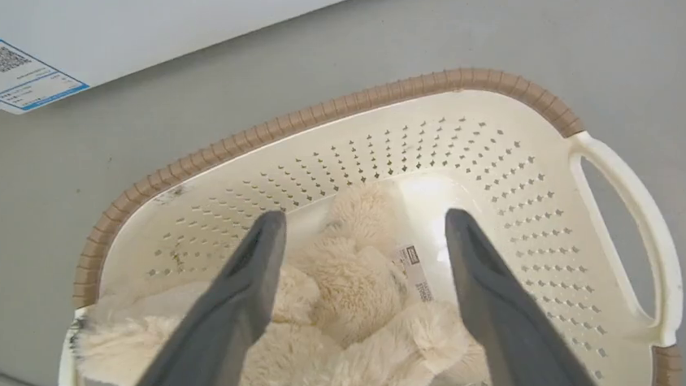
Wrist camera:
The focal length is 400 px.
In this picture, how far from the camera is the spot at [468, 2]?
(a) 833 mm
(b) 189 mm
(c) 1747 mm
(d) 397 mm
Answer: (d) 397 mm
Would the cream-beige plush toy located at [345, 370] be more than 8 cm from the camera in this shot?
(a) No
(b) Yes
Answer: (b) Yes
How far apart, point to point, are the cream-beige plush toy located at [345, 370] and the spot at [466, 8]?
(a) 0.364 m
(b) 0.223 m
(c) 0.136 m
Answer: (a) 0.364 m
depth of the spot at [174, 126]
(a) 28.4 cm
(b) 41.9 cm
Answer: (b) 41.9 cm
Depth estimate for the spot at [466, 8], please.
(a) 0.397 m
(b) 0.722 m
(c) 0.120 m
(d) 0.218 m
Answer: (a) 0.397 m
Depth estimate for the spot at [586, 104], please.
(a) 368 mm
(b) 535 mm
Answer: (a) 368 mm
